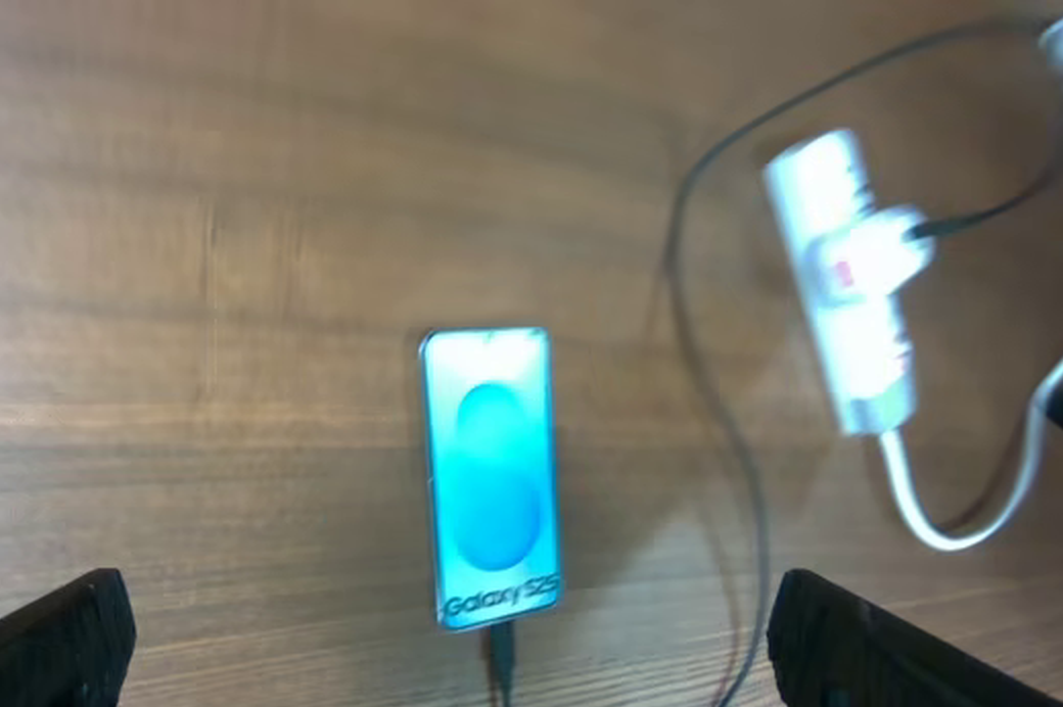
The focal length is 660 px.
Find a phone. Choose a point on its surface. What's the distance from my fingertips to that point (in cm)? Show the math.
Where the fingertips would meet: pixel (455, 602), depth ≈ 9.5 cm
Phone: pixel (483, 364), depth ≈ 33.3 cm
Ahead = object depth − fingertip depth = 33.3 − 9.5 = 23.8 cm
Right of the fingertips ≈ 1.2 cm
Down from the fingertips ≈ -3.5 cm
Straight-line distance = √(ahead² + right² + down²) = √(23.8² + 1.2² + (-3.5)²) = 24.1 cm
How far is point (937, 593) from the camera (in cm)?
52.6
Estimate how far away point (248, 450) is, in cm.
28.7
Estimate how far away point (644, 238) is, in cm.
39.4
